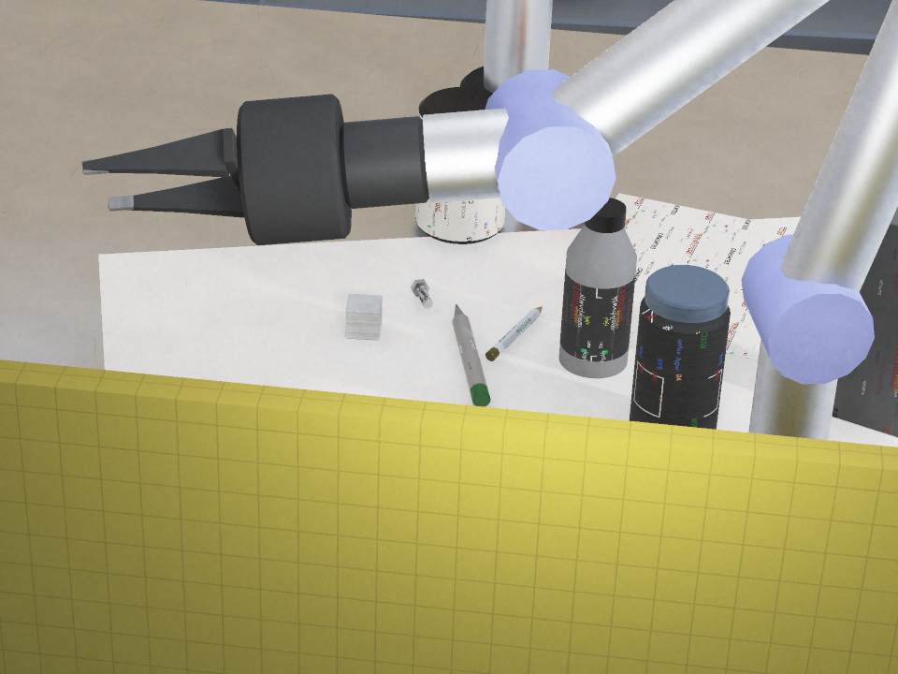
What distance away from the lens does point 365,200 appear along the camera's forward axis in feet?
4.072

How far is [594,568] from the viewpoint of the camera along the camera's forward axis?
1120 mm

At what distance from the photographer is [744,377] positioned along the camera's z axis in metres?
1.608

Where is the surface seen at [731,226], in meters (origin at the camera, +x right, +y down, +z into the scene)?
(0.236, -0.093, 1.801)

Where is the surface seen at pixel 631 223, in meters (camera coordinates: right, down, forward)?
(0.153, -0.095, 1.799)

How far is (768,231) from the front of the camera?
179.5 centimetres

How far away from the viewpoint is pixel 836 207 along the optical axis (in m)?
1.304

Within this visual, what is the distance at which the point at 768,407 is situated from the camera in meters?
1.385

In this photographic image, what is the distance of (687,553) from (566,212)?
0.746ft

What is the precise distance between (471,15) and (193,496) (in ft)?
5.679

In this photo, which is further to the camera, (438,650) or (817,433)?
(817,433)

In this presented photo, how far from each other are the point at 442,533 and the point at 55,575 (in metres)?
0.218

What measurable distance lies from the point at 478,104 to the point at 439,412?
677mm

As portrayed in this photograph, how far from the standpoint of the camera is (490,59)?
190.5 centimetres

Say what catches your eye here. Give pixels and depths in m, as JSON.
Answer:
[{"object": "marker", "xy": [470, 358], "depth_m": 1.593}, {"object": "pencil", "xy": [513, 334], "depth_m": 1.634}]

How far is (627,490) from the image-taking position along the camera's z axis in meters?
1.091

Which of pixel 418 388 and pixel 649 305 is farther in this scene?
pixel 418 388

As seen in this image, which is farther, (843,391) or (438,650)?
(843,391)
